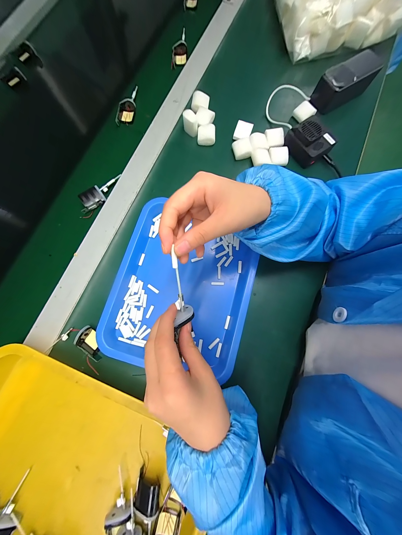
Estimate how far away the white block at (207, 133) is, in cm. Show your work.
Edges: (206, 124), (206, 146)
Real size ≈ 4.7 cm
Size in the image = 146 - 124 = 22 px
Focal length ≈ 180 px
Distance from the camera = focal length · real size / size in the image = 180 · 4.7 / 22 = 38.5 cm
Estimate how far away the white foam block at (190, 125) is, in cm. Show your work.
Edges: (189, 109), (192, 137)
Real size ≈ 5.9 cm
Size in the image = √((192 - 189)² + (137 - 109)²) = 28 px
Distance from the camera = focal length · real size / size in the image = 180 · 5.9 / 28 = 37.9 cm
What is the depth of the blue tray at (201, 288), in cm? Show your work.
Edges: (166, 198), (107, 356)
Real size ≈ 29.1 cm
Size in the image = √((166 - 107)² + (356 - 198)²) = 169 px
Distance from the camera = focal length · real size / size in the image = 180 · 29.1 / 169 = 31.0 cm
